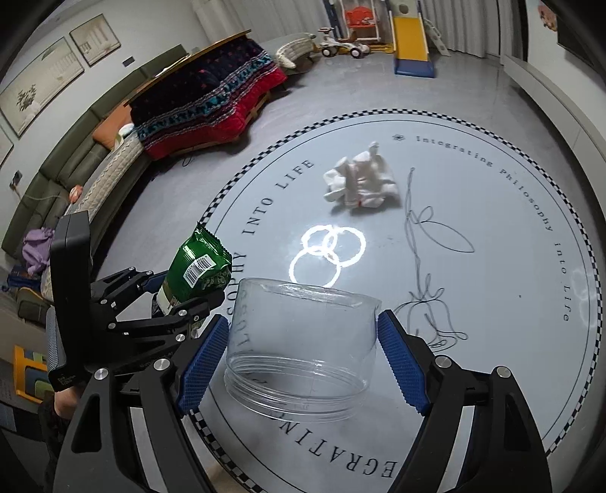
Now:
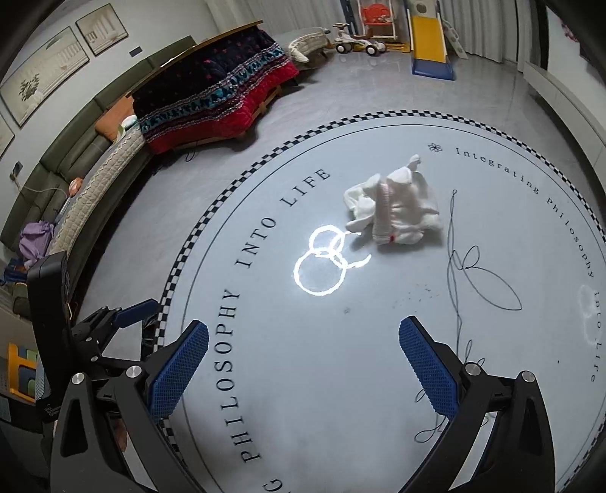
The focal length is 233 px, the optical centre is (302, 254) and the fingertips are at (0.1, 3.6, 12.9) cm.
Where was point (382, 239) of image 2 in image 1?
[352, 204]
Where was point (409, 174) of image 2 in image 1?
[368, 155]
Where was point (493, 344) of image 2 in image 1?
[449, 277]
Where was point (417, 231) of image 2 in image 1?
[379, 197]
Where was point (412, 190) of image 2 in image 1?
[372, 167]
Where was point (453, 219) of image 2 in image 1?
[411, 188]
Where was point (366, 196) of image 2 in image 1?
[340, 175]
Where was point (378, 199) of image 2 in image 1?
[347, 175]
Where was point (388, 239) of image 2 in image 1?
[357, 204]
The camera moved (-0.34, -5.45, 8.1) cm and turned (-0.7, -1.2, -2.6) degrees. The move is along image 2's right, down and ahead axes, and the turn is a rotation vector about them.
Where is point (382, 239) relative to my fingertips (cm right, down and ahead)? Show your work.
Same point in image 1: (352, 204)
Lens distortion: small
Without the rotation = (352, 204) rotated by (0.7, 1.2, 2.6) degrees = (360, 203)
Shift in y = 203 - 239 = -36 px
Pixels from centre = 203 - 254 = -51 px
Depth = (focal length * move down - pixels from centre * move ahead) / shift = (233 * (-5.45) - (-51) * 8.1) / (-36) = (-1269.85 - (-413.1)) / (-36) = -856.75 / (-36) = 23.8 cm
Right of the camera ~ 8.5 cm
Down from the camera ~ -1.7 cm
Offset = (right, down, depth) - fingertips = (8.5, -1.7, 23.8) - (0.1, 3.6, 12.9) = (8.4, -5.3, 10.9) cm
If I closed now, would that point be between the fingertips? no
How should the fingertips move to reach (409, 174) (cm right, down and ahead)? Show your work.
Same point in image 1: (368, 155)
Lens distortion: too large to triangulate
Depth ~ 21.1 cm
Right of the camera ~ 11.0 cm
Down from the camera ~ -8.3 cm
Offset = (right, down, depth) - fingertips = (11.0, -8.3, 21.1) - (0.1, 3.6, 12.9) = (10.9, -11.9, 8.2) cm
If I closed now, would that point be between the fingertips? no
